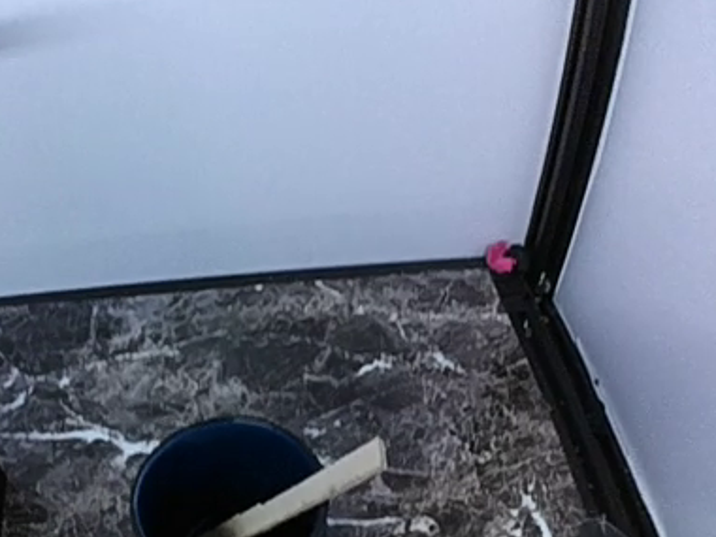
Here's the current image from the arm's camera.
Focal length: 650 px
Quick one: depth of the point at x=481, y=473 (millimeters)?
384

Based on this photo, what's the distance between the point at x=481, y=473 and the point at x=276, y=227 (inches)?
9.7

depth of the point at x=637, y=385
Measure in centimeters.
44.4

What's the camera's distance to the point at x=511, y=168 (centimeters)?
51.6

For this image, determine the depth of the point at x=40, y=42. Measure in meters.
0.368

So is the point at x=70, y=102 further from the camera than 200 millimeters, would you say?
Yes.

